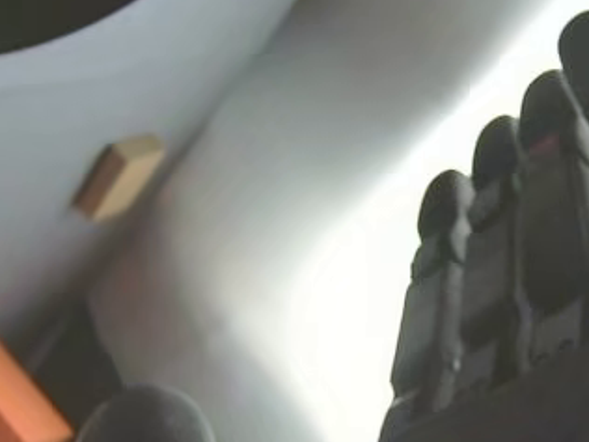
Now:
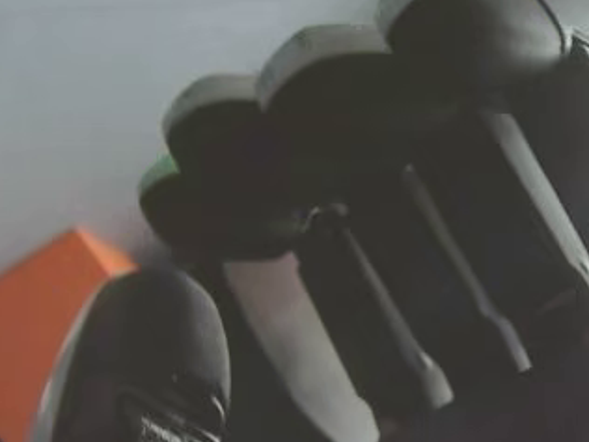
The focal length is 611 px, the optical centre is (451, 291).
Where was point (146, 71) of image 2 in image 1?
out of view
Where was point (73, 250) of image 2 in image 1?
out of view
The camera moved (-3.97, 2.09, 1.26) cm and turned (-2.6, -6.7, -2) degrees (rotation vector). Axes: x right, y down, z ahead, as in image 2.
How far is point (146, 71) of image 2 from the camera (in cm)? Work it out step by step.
In image 1: out of view, so can't triangulate
Depth ≈ 27.4 cm
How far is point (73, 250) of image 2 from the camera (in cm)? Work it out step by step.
In image 1: out of view, so can't triangulate
Depth ≈ 35.4 cm
